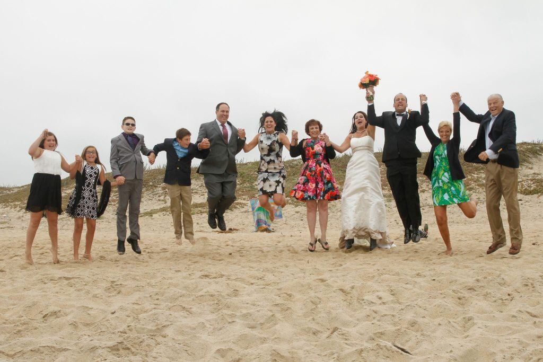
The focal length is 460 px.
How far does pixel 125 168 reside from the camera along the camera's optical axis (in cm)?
719

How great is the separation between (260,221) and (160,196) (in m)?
9.10

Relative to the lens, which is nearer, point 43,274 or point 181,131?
point 43,274

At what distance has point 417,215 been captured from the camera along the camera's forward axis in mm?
7312

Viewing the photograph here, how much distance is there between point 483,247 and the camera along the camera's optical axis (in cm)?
722

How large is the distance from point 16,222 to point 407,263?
1652cm

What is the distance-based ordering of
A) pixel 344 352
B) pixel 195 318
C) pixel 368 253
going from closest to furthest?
pixel 344 352, pixel 195 318, pixel 368 253

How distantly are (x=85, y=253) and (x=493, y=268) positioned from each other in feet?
18.9

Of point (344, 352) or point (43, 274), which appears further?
point (43, 274)

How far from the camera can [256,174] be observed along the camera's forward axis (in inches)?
822

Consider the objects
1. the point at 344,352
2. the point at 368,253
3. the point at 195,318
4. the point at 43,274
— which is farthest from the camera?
the point at 368,253

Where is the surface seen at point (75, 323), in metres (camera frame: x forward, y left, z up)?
(3.93, 1.68, -1.22)

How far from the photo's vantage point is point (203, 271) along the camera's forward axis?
231 inches

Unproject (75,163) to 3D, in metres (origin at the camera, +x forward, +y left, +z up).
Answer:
(6.73, 2.87, 0.26)

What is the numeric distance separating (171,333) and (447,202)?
429cm

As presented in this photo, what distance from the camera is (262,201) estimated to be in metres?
7.87

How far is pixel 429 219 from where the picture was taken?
14.1 metres

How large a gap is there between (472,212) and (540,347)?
3392 mm

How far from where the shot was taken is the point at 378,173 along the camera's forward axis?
7344 millimetres

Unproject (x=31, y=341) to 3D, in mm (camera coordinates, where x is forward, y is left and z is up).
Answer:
(3557, 1860, -1241)

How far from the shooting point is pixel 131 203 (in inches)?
287

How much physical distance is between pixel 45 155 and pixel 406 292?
517 cm

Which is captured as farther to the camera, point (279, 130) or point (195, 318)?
point (279, 130)
